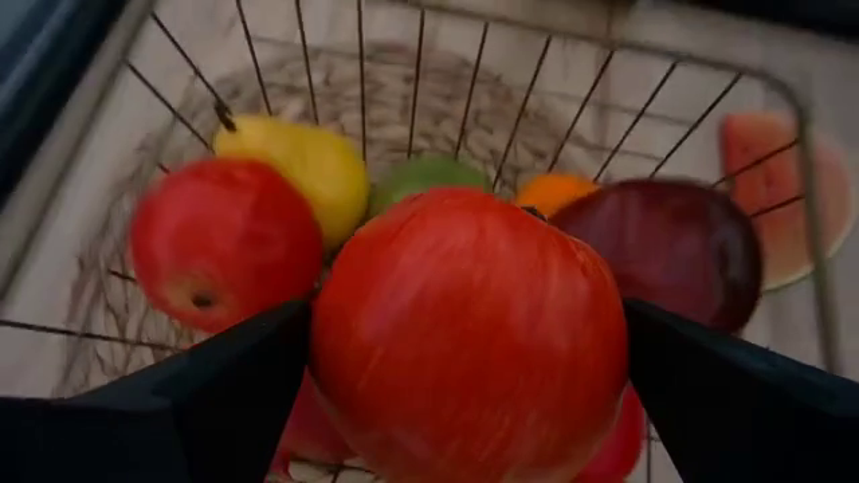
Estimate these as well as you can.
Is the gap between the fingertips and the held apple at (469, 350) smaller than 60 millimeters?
Yes.

